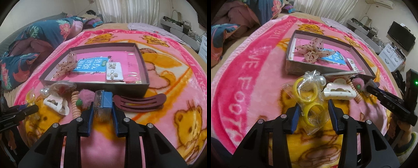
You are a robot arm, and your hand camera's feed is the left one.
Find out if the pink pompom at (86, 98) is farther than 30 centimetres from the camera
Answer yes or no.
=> No.
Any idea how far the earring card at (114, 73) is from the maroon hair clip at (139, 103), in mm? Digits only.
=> 95
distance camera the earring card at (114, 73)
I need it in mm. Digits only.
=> 192
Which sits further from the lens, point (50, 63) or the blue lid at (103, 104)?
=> point (50, 63)
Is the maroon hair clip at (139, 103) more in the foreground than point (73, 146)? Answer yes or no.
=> No.
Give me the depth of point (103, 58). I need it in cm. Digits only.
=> 27.0
